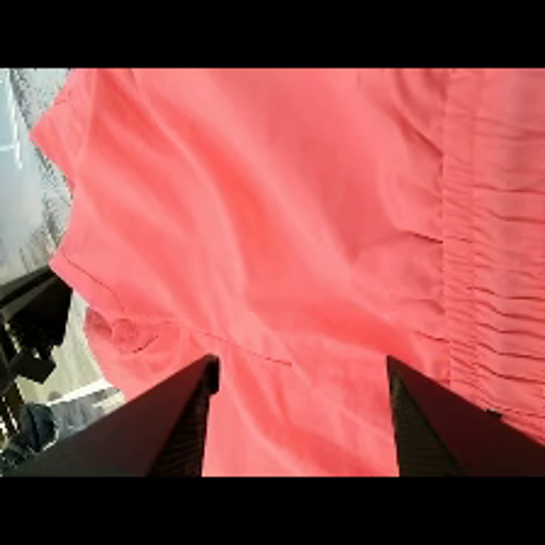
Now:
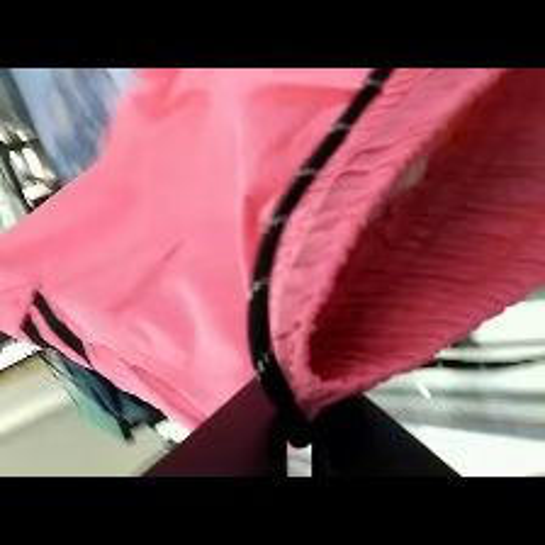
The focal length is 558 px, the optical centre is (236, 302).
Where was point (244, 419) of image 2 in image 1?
on the gripper
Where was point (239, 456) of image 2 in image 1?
on the gripper
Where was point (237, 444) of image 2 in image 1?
on the gripper
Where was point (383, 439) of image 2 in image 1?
on the gripper
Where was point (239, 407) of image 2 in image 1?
on the gripper
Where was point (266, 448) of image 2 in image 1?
on the gripper
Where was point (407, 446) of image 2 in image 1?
on the gripper
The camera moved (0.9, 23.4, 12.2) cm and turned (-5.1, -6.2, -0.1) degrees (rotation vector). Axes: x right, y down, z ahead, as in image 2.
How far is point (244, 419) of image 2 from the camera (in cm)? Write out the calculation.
Same point in image 1: it moves with the camera, so can't triangulate
Depth by eye ≈ 12.0 cm
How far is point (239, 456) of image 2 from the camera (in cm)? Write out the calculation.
Same point in image 1: it moves with the camera, so can't triangulate
Depth by eye ≈ 10.5 cm
